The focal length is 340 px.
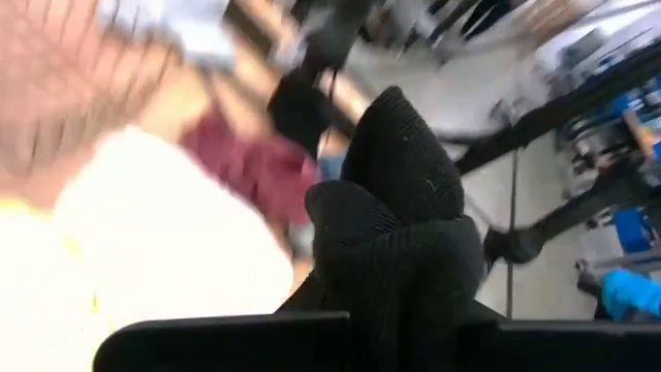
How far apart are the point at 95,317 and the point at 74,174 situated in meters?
0.19

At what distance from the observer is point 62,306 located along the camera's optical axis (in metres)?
0.30

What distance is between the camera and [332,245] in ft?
0.25

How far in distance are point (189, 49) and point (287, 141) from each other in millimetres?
237

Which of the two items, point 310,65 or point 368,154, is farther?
point 310,65

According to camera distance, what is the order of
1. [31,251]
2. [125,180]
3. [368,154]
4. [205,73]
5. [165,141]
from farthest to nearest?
[205,73]
[165,141]
[125,180]
[31,251]
[368,154]

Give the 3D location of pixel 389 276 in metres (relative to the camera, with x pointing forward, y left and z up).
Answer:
(0.068, -0.011, -0.018)

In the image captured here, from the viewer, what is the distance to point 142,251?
0.36 m

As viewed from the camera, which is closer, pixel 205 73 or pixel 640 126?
pixel 205 73

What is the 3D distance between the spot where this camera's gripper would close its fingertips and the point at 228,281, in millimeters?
319

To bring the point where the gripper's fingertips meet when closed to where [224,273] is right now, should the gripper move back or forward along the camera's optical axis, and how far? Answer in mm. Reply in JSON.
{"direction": "forward", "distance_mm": 278}

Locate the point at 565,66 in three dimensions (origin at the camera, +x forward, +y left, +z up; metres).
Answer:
(5.157, -3.621, 1.912)

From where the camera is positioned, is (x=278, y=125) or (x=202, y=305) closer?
(x=202, y=305)

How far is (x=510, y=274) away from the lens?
9.529 ft

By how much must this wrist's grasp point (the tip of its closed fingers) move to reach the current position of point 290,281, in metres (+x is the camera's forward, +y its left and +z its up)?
(0.353, 0.069, -0.109)

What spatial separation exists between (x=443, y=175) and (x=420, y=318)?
0.106ft

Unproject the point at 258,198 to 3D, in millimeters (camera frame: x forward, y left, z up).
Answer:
(513, 114, -15)

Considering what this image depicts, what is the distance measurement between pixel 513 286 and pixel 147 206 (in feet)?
10.35

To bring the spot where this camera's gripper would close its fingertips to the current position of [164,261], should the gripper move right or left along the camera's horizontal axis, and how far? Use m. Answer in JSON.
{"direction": "left", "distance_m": 0.193}

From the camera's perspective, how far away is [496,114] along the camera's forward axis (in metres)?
4.50

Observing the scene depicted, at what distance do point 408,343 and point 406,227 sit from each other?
0.074ft

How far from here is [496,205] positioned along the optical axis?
3314 mm

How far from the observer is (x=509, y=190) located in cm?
365.8

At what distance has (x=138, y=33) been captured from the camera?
0.55 meters

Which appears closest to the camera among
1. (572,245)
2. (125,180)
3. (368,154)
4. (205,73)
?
(368,154)

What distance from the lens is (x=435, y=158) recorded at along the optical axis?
79 mm

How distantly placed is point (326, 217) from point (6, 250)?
1.203 ft
